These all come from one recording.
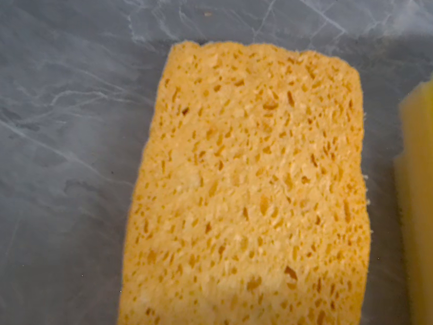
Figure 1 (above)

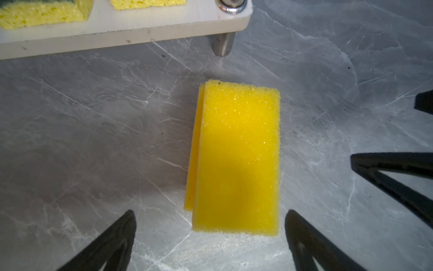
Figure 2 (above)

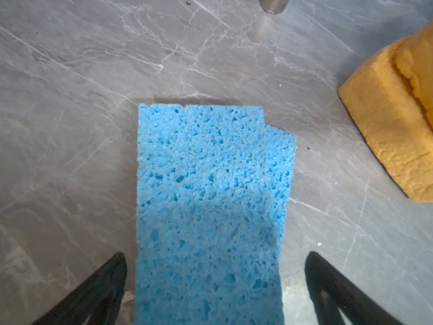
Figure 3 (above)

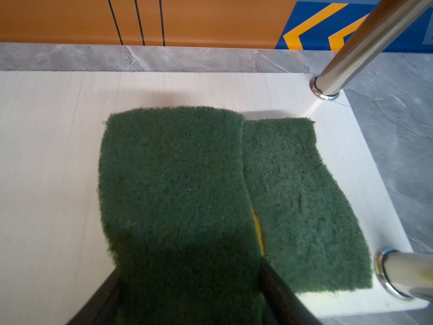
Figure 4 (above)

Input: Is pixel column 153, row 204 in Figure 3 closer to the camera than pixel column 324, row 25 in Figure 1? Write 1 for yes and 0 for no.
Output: 1
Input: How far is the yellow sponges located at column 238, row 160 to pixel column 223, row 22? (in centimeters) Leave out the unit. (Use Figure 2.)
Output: 12.1
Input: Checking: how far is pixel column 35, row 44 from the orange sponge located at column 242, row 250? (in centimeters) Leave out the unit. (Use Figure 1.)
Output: 11.1
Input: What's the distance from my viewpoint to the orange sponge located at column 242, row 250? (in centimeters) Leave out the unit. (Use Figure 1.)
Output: 9.5
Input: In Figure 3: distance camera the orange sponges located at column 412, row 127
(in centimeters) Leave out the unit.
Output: 12.6
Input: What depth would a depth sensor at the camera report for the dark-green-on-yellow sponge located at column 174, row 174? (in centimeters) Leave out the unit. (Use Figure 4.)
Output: 8.1
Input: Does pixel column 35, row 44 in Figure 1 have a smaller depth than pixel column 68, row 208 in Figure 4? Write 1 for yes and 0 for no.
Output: 0
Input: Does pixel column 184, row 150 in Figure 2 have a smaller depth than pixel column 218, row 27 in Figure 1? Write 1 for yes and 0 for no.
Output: 0
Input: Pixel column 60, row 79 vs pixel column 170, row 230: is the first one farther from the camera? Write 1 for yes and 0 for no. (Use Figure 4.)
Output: 1
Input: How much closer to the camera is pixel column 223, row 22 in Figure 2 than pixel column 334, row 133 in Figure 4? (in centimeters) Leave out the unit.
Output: 4.2
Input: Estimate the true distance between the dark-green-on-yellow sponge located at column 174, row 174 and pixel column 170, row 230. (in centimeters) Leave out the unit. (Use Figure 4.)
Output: 2.3
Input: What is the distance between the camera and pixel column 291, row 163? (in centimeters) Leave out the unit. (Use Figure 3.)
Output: 13.0
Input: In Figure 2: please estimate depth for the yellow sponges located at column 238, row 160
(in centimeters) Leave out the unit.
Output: 12.4
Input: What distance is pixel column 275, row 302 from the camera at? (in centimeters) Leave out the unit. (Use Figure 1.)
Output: 9.1
